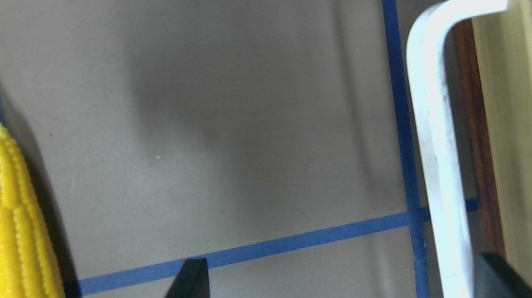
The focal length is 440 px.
Q1. To center the white handle on the gripper's axis, what sideways and vertical motion is required? Answer in a sentence.
A1. To center the white handle on the tool axis, the gripper moves 0.027 metres to the right and 0.085 metres up.

Q2. Camera-to-white handle range? Answer in a sentence.
A2. By my estimate, the white handle is 0.137 metres from the camera.

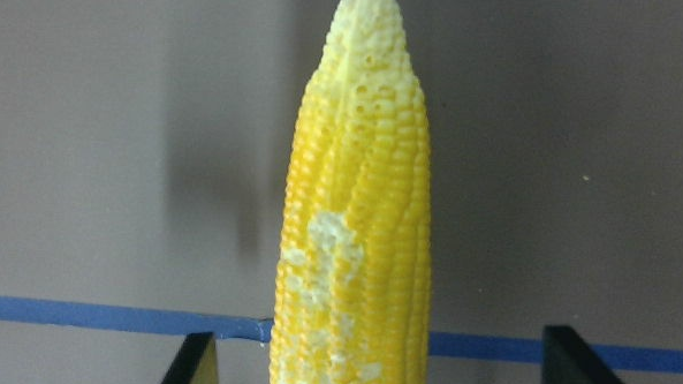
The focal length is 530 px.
Q3. To center the corn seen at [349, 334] on the gripper's axis, what sideways and vertical motion is required? Answer in a sentence.
A3. To center the corn on the tool axis, the gripper moves 0.008 metres to the left and 0.004 metres up.

Q4. Camera-to-corn range? Answer in a sentence.
A4. By my estimate, the corn is 0.155 metres from the camera.

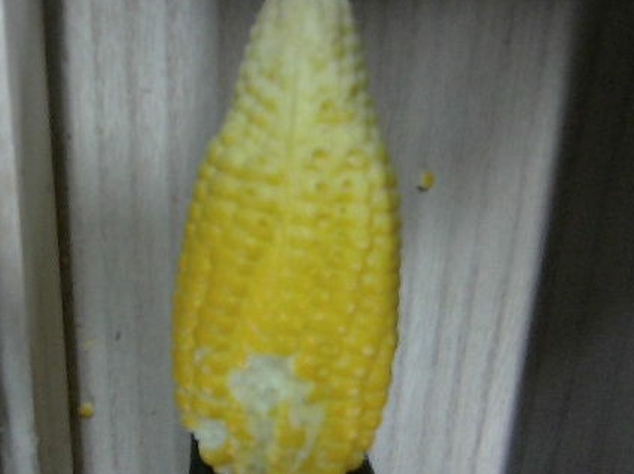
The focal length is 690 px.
Q5. Camera-to-corn range? Answer in a sentence.
A5. By my estimate, the corn is 0.119 metres from the camera.

